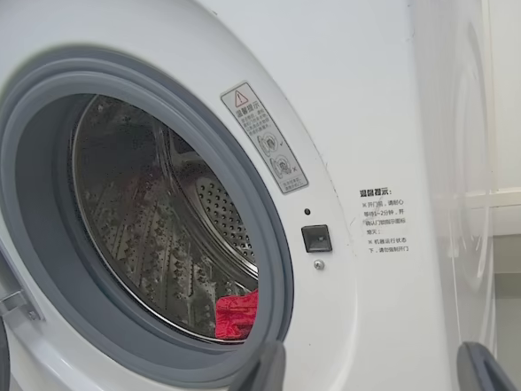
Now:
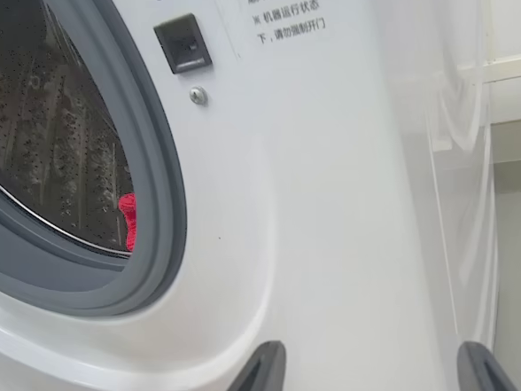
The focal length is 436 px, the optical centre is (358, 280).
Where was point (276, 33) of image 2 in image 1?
[380, 249]
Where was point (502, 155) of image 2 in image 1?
[502, 267]
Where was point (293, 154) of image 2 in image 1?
[377, 307]
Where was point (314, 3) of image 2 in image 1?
[403, 239]
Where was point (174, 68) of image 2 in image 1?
[307, 249]
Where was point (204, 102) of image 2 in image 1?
[321, 268]
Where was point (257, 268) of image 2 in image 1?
[335, 367]
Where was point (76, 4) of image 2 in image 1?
[254, 208]
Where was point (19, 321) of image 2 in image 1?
[122, 386]
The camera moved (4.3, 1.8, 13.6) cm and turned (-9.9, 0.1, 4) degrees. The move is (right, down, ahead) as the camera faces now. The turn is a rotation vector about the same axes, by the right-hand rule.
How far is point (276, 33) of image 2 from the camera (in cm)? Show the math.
In image 1: (380, 249)
Lens distortion: small
Corrected for the turn = (380, 249) rotated by (9.9, -0.1, -4) degrees = (375, 170)
Disparity in y = 170 − 33 = 137 px
Pixels from centre = 170 − 280 = -110 px
Depth = (focal length × move down − pixels from centre × move ahead) ÷ disparity = (436 × 1.8 − (-110) × 13.6) ÷ 137 = (784.8 − (-1496)) ÷ 137 = 2280.8 ÷ 137 = 16.6 cm
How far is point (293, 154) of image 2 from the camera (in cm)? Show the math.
In image 1: (377, 307)
Lens distortion: small
Corrected for the turn = (377, 307) rotated by (9.9, -0.1, -4) degrees = (376, 230)
Disparity in x = 376 − 293 = 83 px
Pixels from centre = 376 − 358 = 18 px
Depth = (focal length × move right − pixels from centre × move ahead) ÷ disparity = (436 × 4.3 − 18 × 13.6) ÷ 83 = (1874.8 − 244.8) ÷ 83 = 1630 ÷ 83 = 19.6 cm
